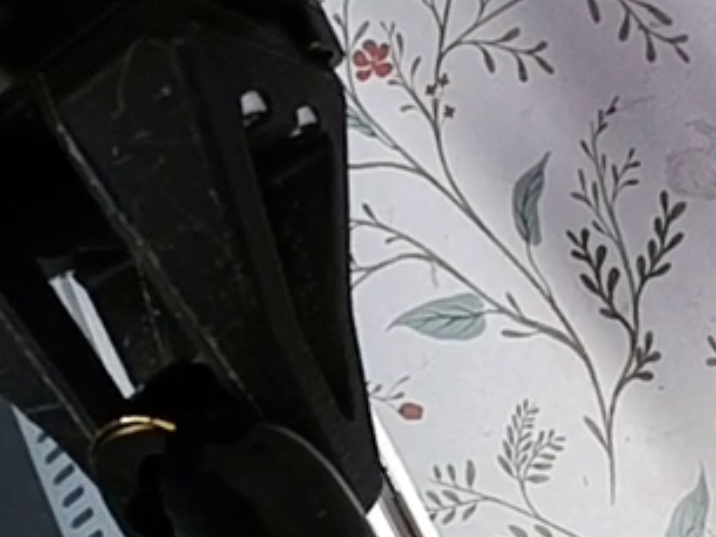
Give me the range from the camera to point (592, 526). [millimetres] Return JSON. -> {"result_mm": 225}
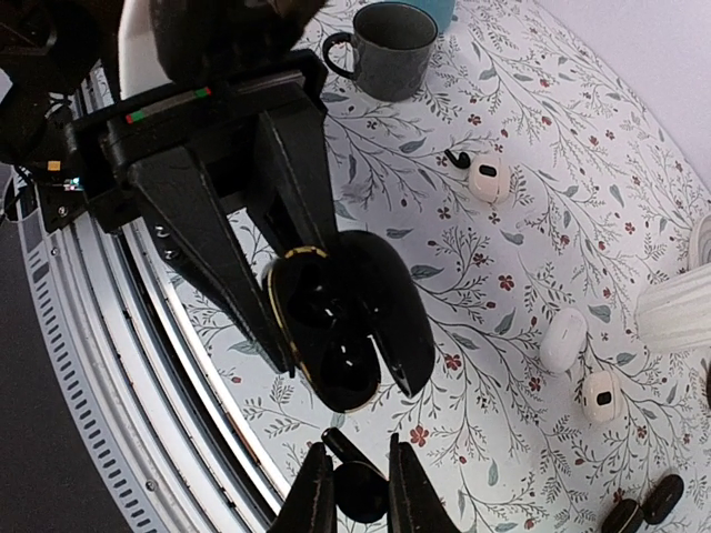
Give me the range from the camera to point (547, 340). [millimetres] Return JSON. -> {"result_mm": 324}
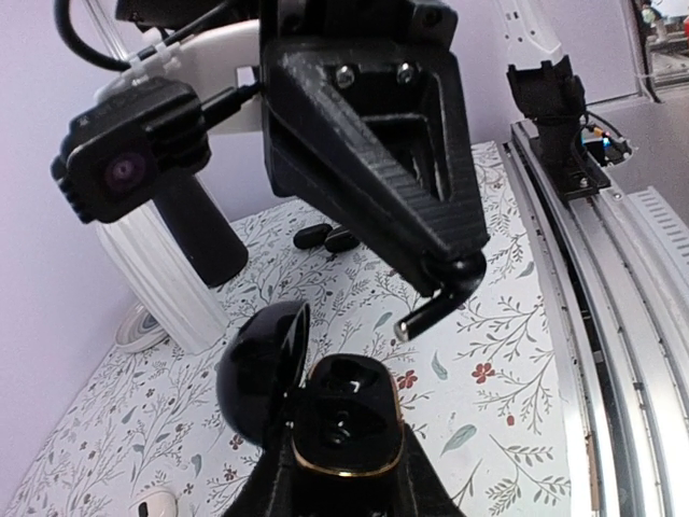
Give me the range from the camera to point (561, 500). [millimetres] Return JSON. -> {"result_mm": 154}
